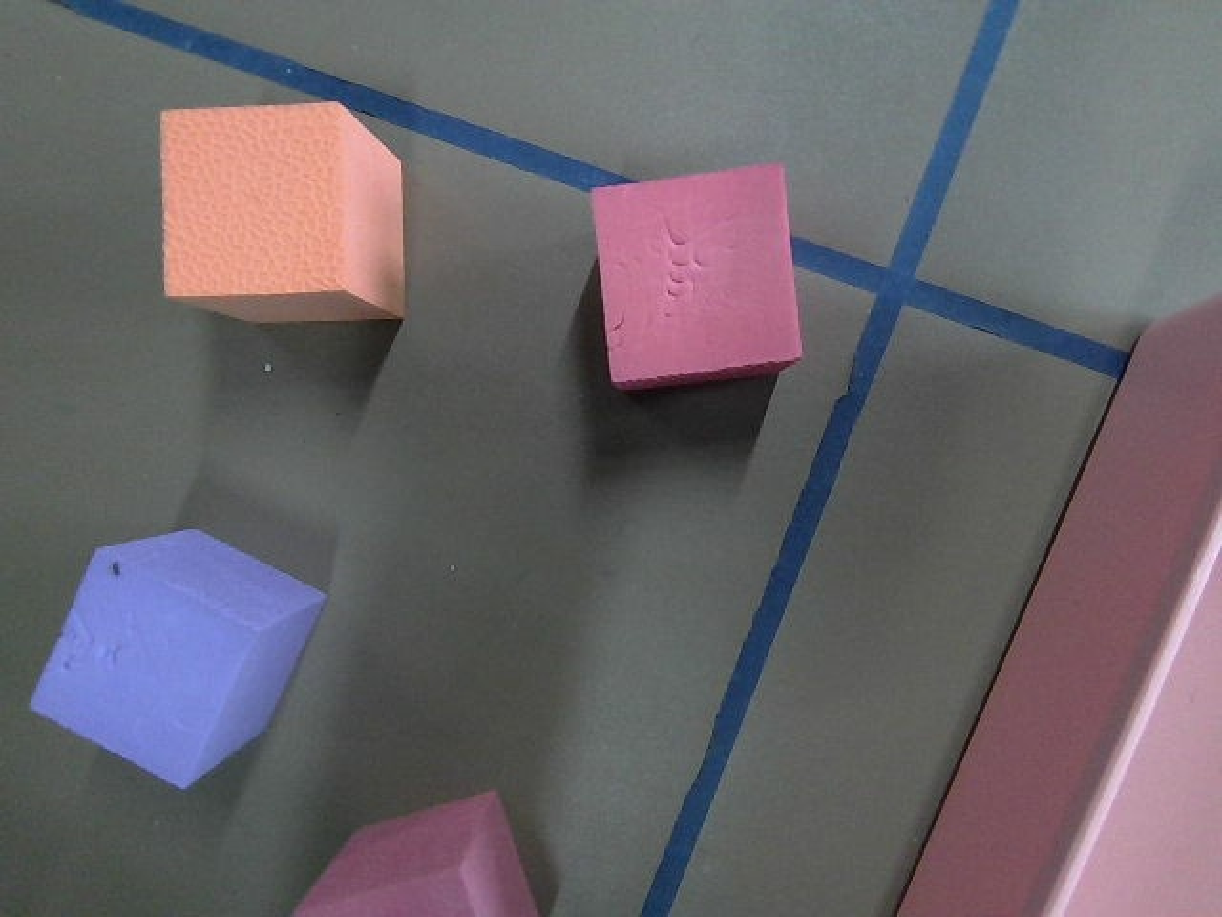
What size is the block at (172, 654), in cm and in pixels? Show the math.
Actual size ≈ 8.0 cm
Edges: (122, 755), (227, 546)
Apparent size = √((227 - 122)² + (755 - 546)²) = 234 px
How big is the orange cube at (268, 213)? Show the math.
Actual size ≈ 8.1 cm
Edges: (165, 216), (401, 210)
Apparent size = √((401 - 165)² + (216 - 210)²) = 236 px
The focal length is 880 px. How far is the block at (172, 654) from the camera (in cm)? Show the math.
Depth = focal length · actual size / apparent size = 880 · 8.0 / 234 = 30.1 cm
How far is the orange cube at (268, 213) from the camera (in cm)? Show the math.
Depth = focal length · actual size / apparent size = 880 · 8.1 / 236 = 30.2 cm
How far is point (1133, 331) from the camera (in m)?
0.32
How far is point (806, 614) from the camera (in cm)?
33.0
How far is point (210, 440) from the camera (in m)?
0.35
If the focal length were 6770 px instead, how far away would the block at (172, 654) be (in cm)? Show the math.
Depth = focal length · actual size / apparent size = 6770 · 8.0 / 234 = 231.5 cm
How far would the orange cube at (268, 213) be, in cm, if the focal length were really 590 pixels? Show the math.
Depth = focal length · actual size / apparent size = 590 · 8.1 / 236 = 20.2 cm
